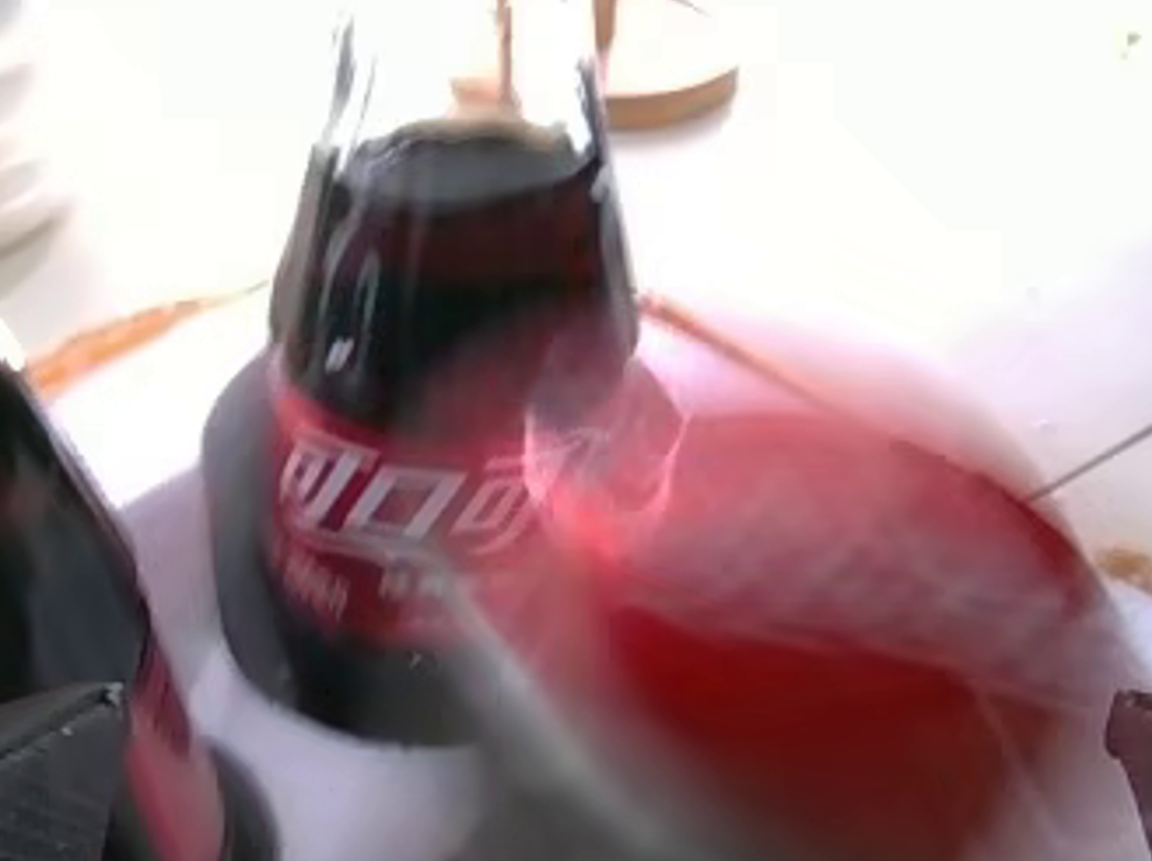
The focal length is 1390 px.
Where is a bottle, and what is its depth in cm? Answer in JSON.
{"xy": [453, 271], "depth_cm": 17.4}
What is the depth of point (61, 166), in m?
0.459
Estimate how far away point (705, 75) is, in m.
0.540
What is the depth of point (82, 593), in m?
0.148
